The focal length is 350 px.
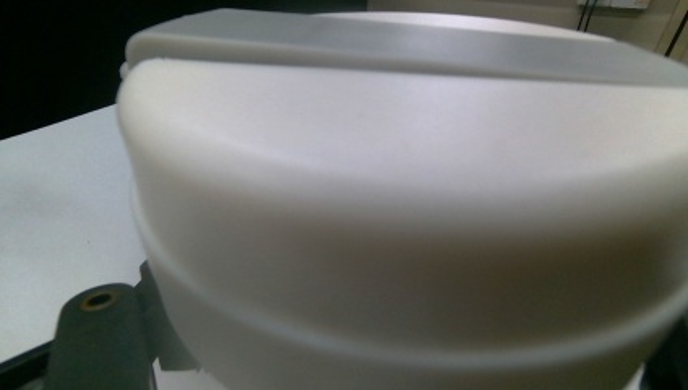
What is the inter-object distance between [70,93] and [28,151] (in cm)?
48.9

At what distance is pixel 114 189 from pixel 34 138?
155 mm

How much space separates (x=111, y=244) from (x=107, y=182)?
0.079m

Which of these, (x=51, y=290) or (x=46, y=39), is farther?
(x=46, y=39)

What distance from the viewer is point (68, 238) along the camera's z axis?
0.744 ft

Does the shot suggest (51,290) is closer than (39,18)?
Yes

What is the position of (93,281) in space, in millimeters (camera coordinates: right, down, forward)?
(-141, 49, 197)

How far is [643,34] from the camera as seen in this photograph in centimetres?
104.2

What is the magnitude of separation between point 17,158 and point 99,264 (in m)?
0.194

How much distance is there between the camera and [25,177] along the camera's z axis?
28.6 centimetres

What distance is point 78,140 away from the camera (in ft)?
1.110

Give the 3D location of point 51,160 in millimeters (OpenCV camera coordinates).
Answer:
(-258, -31, 309)

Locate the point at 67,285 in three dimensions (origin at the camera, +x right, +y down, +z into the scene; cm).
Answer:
(-15.5, 5.1, 19.6)

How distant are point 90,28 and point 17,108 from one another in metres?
0.201

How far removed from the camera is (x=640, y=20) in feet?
3.378

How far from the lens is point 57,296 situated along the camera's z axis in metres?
0.190

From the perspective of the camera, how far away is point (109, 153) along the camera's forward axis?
316 millimetres

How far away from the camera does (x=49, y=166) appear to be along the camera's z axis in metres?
0.299

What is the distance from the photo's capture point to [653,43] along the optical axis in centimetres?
104.1

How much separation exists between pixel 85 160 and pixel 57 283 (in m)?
0.151
